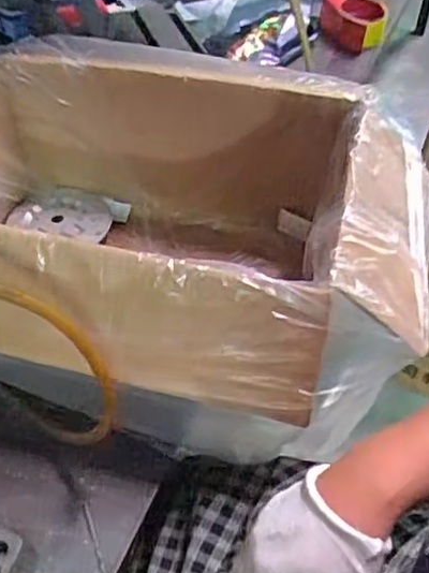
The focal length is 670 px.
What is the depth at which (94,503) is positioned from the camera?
0.666 meters

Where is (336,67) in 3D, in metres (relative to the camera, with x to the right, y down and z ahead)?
(0.202, -0.366, 1.133)

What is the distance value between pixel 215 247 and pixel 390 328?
12.75 inches

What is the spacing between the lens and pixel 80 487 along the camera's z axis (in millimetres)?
680

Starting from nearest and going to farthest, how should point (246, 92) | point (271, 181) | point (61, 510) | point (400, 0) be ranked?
1. point (61, 510)
2. point (246, 92)
3. point (271, 181)
4. point (400, 0)

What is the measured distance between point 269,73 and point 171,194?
21.5 centimetres

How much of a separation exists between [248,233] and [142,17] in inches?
19.66

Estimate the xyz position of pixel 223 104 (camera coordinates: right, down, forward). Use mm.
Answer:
(10, -208, 766)

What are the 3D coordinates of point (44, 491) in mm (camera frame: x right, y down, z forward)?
(-174, 209, 677)

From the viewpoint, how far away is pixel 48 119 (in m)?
0.825

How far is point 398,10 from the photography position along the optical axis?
5.603 feet

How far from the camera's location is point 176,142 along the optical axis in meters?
0.822

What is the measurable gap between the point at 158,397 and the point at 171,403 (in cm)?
1.4

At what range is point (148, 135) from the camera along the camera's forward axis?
830mm

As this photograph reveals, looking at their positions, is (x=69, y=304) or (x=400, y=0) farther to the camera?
(x=400, y=0)

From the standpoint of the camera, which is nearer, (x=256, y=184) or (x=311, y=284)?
(x=311, y=284)

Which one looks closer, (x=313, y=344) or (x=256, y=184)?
(x=313, y=344)

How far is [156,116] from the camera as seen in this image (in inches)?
31.61

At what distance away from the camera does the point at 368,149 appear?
2.177ft

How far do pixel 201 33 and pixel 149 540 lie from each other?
0.838 metres

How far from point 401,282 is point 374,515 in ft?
0.843

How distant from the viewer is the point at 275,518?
0.449m

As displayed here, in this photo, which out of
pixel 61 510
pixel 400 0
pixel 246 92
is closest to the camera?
pixel 61 510
